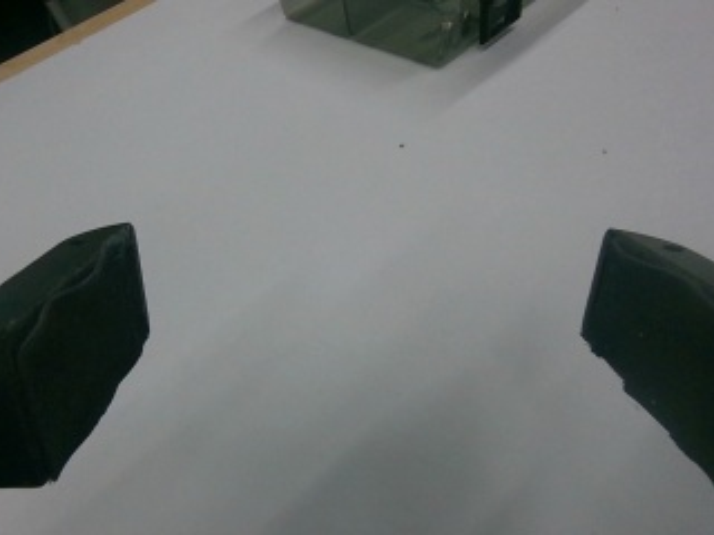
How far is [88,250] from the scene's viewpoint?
7.9cm

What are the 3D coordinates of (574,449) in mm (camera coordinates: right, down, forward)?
(53, 45, 121)

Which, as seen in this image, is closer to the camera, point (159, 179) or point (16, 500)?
point (16, 500)

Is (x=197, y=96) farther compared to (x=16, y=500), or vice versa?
(x=197, y=96)

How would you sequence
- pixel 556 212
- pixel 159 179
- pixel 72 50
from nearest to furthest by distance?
1. pixel 556 212
2. pixel 159 179
3. pixel 72 50

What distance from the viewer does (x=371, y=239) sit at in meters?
0.176

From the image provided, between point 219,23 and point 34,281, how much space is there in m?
0.304

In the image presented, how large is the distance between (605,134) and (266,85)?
0.166 meters

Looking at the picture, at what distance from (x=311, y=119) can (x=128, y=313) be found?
0.167 meters

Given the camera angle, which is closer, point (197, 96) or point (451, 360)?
point (451, 360)

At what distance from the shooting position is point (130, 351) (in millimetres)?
86

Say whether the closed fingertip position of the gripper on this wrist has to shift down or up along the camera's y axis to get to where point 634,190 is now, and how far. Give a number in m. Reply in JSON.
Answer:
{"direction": "up", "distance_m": 0.022}

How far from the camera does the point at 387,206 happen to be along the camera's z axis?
7.30 inches

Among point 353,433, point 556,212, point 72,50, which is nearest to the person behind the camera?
point 353,433

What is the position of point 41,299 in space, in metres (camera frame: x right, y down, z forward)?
(-0.044, 0.005, 0.065)

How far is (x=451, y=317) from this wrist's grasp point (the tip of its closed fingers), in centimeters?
5.6

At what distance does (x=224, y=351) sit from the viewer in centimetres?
15.5

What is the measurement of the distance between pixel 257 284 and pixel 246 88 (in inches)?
5.48

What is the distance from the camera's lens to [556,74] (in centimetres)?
22.0

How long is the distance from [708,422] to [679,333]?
13mm

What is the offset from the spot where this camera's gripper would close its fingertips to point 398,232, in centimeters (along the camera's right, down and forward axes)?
(1.6, -0.8, 6.8)

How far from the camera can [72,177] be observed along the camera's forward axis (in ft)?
0.764

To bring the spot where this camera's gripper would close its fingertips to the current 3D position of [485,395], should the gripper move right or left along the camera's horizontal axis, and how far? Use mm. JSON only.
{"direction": "right", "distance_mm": 36}

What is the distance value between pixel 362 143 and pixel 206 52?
0.152m

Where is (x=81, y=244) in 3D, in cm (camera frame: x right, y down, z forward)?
(-4.8, -0.4, 8.2)

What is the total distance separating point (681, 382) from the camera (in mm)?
77

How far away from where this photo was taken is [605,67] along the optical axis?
0.713 ft
